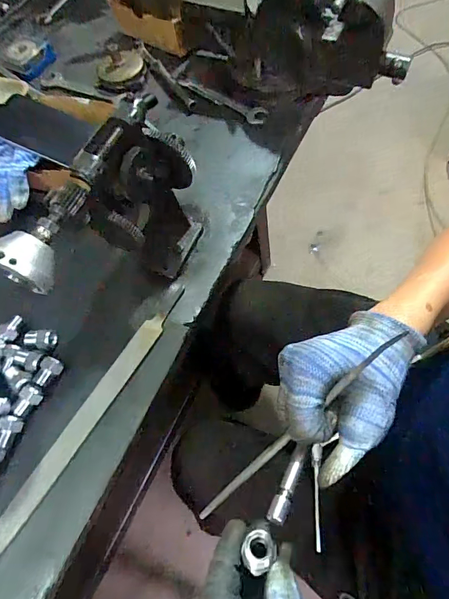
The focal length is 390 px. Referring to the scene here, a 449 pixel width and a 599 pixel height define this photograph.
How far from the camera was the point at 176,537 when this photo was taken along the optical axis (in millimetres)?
879

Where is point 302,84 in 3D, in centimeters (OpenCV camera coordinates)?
(12.2, -33.3, 58.5)

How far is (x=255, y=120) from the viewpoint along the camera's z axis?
0.573 m

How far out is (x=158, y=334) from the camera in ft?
1.458

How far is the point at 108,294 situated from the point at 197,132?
287 mm

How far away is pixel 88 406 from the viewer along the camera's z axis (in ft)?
1.384

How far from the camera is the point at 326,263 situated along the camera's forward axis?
115.7 cm

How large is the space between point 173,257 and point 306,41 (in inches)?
14.07

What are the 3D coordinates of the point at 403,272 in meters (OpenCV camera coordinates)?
(0.532, -0.083, 1.128)

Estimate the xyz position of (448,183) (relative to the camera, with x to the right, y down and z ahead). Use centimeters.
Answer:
(71.4, -37.1, 119.0)

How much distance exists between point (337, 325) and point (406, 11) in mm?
1787

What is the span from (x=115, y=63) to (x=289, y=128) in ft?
1.008

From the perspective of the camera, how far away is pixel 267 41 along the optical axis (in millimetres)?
541

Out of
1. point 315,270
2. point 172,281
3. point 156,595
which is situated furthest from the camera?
point 315,270

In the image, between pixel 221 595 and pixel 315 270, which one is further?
pixel 315 270

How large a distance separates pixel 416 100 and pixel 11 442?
168.3 cm

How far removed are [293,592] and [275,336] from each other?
1.249 ft

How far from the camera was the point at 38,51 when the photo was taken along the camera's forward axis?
680 millimetres

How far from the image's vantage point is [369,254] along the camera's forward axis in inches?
45.08

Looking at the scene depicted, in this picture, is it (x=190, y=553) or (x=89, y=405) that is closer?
(x=89, y=405)

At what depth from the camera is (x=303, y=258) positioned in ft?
3.843

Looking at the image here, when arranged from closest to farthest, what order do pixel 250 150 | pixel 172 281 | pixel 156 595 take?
pixel 172 281 → pixel 250 150 → pixel 156 595

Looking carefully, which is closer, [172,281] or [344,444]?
[344,444]
